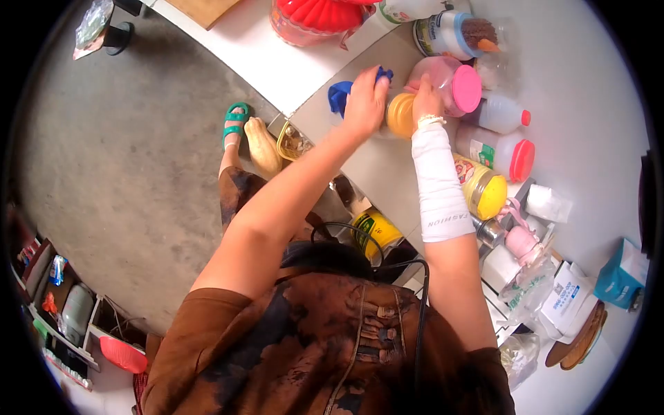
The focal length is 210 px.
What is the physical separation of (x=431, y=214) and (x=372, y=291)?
0.147 m

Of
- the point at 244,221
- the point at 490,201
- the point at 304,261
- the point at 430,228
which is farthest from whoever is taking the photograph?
the point at 490,201

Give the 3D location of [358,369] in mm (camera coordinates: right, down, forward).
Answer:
(26, 152, 153)

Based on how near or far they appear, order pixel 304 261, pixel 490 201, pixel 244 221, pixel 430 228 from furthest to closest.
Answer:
pixel 490 201 → pixel 304 261 → pixel 430 228 → pixel 244 221

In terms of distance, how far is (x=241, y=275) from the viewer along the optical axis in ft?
0.672

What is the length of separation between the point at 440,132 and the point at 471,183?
1.095 ft

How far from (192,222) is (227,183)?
0.642m

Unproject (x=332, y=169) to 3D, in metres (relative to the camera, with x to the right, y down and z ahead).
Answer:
(0.003, -0.054, 0.324)

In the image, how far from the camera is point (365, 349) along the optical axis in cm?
17.5

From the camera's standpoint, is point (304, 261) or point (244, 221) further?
point (304, 261)

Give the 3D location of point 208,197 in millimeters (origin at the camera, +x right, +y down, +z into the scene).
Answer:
(-682, -41, 1046)

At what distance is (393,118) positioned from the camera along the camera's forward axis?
1.098 feet

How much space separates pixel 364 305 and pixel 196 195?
1137mm

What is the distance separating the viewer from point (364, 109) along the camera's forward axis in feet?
1.057

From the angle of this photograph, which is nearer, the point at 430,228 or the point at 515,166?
the point at 430,228

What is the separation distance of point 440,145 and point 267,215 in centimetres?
27.3

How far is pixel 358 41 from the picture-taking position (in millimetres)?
388

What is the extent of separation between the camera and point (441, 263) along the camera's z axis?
278 millimetres

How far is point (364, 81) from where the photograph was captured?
1.085ft

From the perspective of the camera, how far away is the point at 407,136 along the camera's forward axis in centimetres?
34.7

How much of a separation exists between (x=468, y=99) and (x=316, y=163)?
0.399 meters

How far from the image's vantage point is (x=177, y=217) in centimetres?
103.4
